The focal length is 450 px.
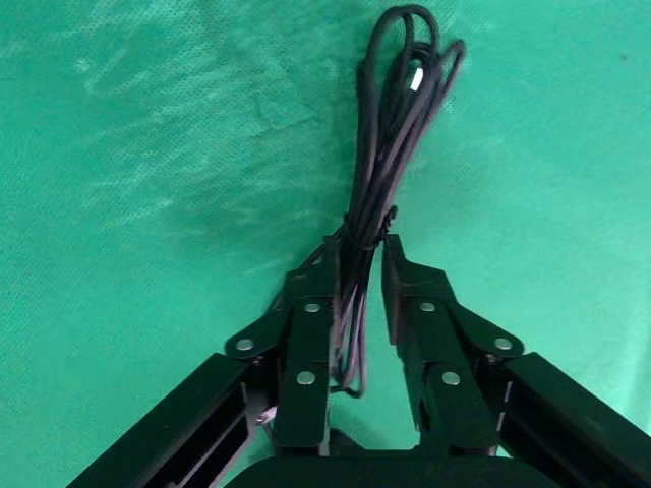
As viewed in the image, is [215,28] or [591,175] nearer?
[215,28]

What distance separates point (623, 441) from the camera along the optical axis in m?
0.07

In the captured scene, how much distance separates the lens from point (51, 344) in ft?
0.56

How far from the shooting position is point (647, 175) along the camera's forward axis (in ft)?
0.61

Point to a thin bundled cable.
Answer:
(388, 143)

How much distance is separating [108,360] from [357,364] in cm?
9.8

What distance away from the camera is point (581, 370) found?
0.21 m

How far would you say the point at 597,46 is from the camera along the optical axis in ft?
0.55

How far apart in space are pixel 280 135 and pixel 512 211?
3.92 inches

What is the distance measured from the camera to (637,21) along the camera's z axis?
0.17 meters

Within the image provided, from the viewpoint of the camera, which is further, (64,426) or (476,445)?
(64,426)

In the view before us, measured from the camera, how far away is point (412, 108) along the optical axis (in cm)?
15.3

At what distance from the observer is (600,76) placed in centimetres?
17.1

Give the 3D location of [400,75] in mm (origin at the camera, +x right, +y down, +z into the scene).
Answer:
(26, -59, 155)

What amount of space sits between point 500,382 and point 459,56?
11.8 centimetres

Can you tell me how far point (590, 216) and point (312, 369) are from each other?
15.8cm

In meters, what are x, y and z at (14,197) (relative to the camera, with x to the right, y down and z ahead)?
(-0.107, -0.016, 0.154)
